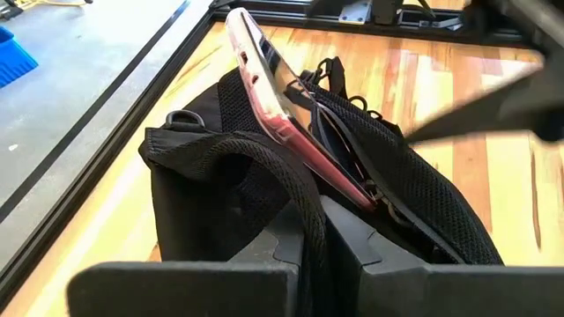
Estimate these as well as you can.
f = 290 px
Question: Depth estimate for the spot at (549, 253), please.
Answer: 13.5in

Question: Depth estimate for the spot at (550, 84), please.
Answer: 5.2in

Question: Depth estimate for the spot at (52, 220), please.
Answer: 16.3in

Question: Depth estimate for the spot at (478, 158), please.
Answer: 16.9in

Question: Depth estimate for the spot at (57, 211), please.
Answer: 16.6in

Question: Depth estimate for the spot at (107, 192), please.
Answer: 17.5in

